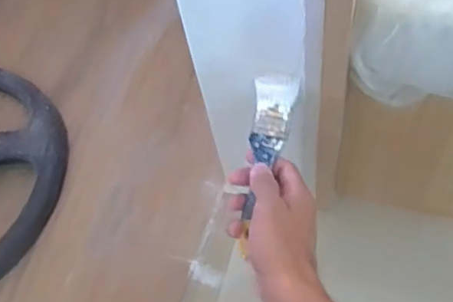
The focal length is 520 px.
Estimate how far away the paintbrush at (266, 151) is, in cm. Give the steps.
Edge pixels: (263, 76), (244, 256)
Actual span across the view ≈ 17.3 cm
Span in the image = √((263 − 244)² + (256 − 76)²) = 181 px
Distance from the camera = focal length × actual span ÷ span in the image = 520 × 17.3 ÷ 181 = 49.7 cm
